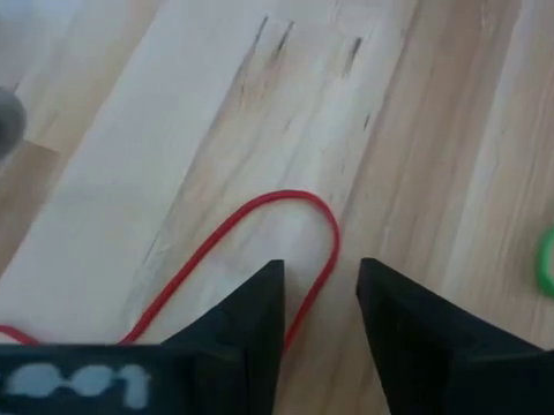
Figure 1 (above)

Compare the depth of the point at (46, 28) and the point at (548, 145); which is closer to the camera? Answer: the point at (548, 145)
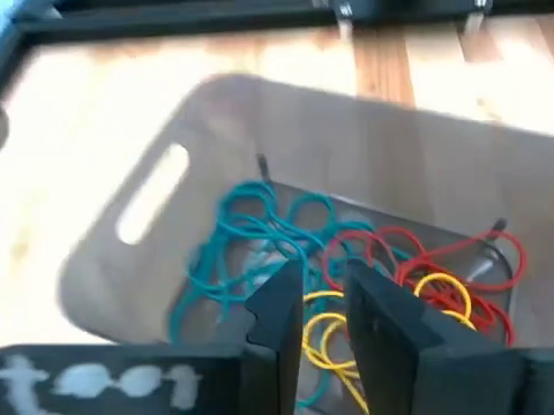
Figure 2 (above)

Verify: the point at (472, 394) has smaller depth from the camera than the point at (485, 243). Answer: yes
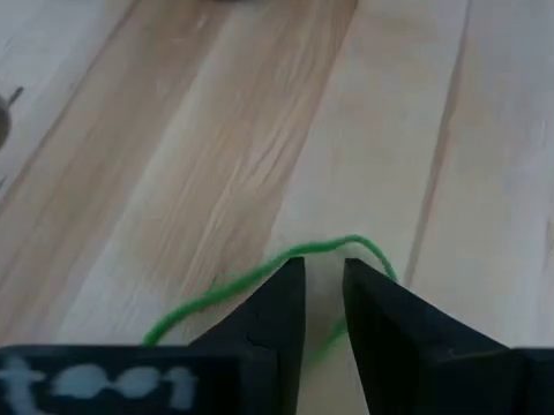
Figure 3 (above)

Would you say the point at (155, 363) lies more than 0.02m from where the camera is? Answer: yes
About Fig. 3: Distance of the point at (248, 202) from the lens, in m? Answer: 0.115m
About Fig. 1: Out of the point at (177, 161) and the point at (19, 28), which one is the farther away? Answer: the point at (19, 28)
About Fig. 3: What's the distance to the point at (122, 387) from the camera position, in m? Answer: 0.036m
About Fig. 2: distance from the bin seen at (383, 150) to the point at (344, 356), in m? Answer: 0.109m
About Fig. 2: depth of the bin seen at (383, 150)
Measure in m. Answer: 0.198m
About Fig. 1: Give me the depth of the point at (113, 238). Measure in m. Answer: 0.107m
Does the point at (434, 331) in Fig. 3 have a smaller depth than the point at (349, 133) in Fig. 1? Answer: yes
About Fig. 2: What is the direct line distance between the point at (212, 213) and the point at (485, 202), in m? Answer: 0.152m
